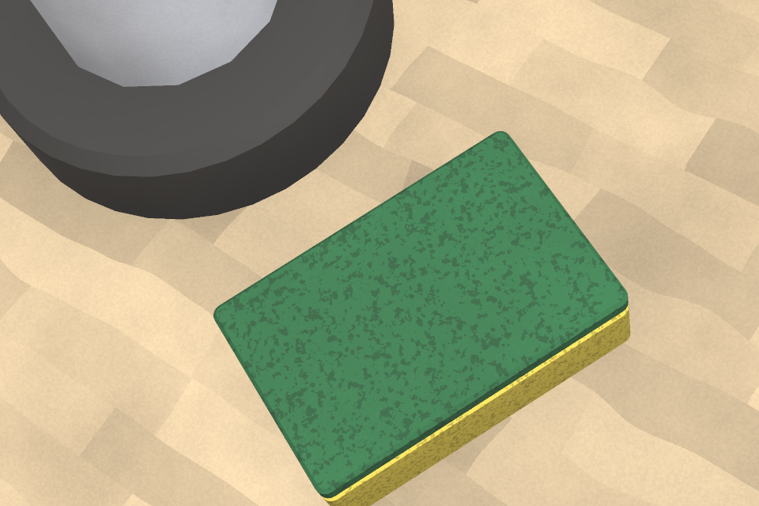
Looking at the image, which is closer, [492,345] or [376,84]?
[492,345]

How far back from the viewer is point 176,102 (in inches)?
15.13

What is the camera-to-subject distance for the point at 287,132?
1.254ft

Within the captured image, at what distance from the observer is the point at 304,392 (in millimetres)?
354

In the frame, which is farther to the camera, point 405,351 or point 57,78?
point 57,78

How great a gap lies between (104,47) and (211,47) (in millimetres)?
27

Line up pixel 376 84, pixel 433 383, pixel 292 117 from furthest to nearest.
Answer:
pixel 376 84 → pixel 292 117 → pixel 433 383

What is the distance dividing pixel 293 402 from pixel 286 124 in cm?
7.3

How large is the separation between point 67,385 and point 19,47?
0.301 ft

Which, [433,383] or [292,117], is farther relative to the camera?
[292,117]

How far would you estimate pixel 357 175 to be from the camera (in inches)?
16.00

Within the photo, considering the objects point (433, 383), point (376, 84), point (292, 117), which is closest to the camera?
point (433, 383)

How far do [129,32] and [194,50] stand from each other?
20 millimetres

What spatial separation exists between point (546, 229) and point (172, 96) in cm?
10.3

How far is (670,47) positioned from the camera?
40.5cm

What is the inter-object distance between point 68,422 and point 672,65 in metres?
0.19

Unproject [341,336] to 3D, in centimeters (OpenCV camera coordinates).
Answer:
(-0.9, 2.0, 35.8)

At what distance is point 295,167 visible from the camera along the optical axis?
398mm

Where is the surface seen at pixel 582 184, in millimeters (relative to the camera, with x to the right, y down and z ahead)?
(54, -18, 394)

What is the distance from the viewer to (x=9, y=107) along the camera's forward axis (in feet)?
1.29

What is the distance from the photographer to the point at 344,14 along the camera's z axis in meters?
0.39

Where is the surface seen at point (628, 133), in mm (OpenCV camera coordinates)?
(66, -32, 397)

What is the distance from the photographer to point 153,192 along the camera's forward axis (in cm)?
39.1
